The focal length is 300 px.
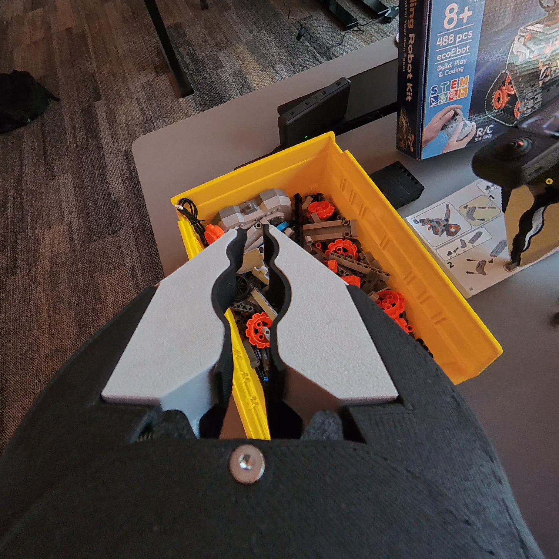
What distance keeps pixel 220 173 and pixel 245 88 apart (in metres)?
1.409

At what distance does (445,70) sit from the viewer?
350 mm

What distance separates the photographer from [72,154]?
149.3 centimetres

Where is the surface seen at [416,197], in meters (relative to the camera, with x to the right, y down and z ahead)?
(0.187, -0.115, 0.420)

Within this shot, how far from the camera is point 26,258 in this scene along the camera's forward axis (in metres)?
1.278

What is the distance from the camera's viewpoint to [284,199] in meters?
0.371

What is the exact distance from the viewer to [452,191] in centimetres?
42.5

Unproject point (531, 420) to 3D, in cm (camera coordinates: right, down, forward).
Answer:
(24.8, 13.7, 33.0)

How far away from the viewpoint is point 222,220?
0.359m

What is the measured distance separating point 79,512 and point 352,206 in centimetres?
37.2

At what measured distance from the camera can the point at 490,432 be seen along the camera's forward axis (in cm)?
32.9

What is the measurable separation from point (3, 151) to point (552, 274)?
236.4cm

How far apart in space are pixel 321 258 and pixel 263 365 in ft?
0.468

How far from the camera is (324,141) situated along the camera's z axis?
0.356 metres

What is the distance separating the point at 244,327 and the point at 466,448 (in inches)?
12.17

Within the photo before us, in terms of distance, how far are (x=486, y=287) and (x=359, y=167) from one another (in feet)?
0.690

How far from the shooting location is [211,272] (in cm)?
10.1

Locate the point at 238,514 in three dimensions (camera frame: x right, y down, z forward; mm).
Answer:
(-6, 35, 47)
